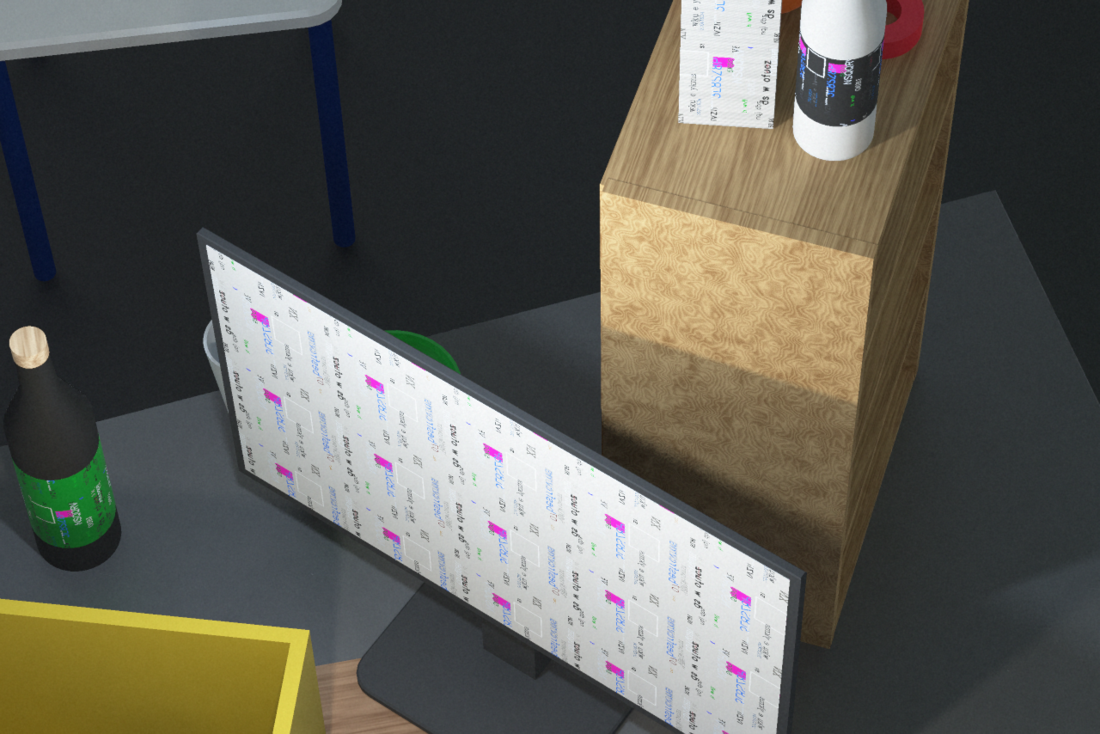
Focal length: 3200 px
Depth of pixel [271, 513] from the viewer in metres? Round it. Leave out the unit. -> 2.9
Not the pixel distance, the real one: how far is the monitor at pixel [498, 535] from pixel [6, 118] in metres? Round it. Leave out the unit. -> 1.4
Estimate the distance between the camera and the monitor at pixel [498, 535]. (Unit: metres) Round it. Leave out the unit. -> 2.6
